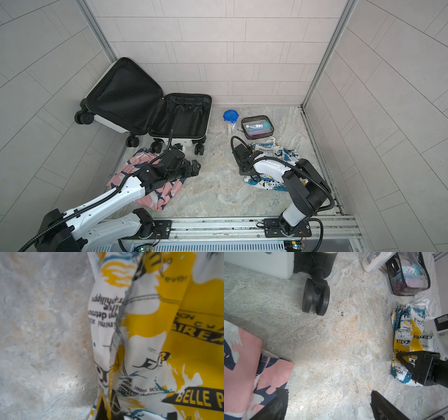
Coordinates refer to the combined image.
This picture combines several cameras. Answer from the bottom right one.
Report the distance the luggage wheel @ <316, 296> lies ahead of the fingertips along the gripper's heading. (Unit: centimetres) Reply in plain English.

Only counting the approach direction, the luggage wheel @ <316, 296> is forward of the fingertip plane by 12.6 cm.

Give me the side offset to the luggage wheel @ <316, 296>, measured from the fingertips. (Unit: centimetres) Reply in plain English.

Lining my fingers up with the luggage wheel @ <316, 296> takes a sideways move of 2.3 cm left.

